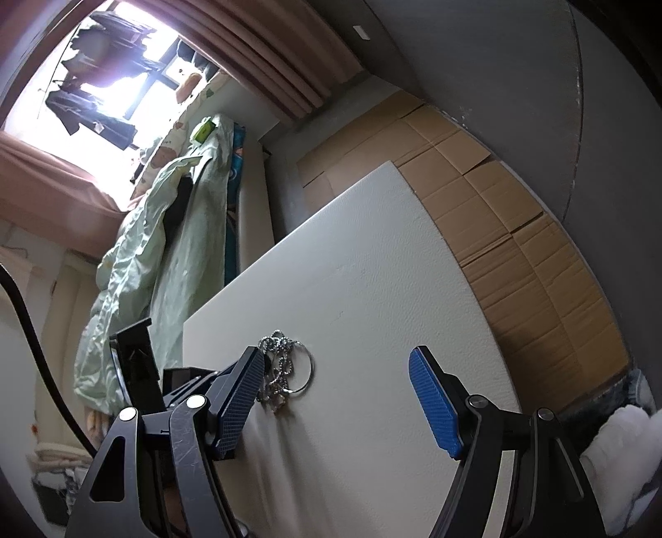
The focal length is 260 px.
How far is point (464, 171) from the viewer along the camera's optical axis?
646 millimetres

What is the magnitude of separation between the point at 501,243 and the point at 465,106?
0.440 meters

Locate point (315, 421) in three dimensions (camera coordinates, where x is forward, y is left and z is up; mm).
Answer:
(200, 17, -119)

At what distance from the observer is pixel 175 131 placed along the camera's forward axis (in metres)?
1.169

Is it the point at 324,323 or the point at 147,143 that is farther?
the point at 147,143

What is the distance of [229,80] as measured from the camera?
102.5cm

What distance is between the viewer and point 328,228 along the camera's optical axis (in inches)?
10.23

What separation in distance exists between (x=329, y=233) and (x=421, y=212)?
9.7 centimetres

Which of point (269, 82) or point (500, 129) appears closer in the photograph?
point (500, 129)

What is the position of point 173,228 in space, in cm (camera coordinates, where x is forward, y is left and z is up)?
(66.9, 50.3, 17.6)

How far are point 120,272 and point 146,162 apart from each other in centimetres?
111.8

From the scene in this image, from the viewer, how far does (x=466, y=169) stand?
64.4cm

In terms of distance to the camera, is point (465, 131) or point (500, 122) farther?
point (465, 131)

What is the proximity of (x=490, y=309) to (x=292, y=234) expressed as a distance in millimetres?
477

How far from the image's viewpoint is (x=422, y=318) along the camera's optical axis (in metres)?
0.174

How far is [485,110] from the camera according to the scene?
0.468 meters

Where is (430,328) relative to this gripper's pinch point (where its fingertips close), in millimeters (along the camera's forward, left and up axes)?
(38, -66, 6)

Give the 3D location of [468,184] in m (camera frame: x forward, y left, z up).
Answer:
(0.629, -0.390, 0.292)

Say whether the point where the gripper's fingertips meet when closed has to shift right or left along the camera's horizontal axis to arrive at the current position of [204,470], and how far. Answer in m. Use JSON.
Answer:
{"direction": "left", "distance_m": 0.035}

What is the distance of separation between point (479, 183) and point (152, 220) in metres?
1.005

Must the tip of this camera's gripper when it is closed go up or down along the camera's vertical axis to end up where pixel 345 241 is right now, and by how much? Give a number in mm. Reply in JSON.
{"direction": "up", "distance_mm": 78}

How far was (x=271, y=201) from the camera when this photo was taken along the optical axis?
4.023ft

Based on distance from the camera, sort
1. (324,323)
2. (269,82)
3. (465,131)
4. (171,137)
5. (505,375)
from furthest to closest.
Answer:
(171,137), (269,82), (465,131), (324,323), (505,375)

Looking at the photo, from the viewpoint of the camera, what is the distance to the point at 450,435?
0.066 metres

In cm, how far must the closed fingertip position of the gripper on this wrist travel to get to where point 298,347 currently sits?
11.5

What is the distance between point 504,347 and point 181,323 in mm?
689

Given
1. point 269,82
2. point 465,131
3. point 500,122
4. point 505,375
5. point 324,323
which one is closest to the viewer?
point 505,375
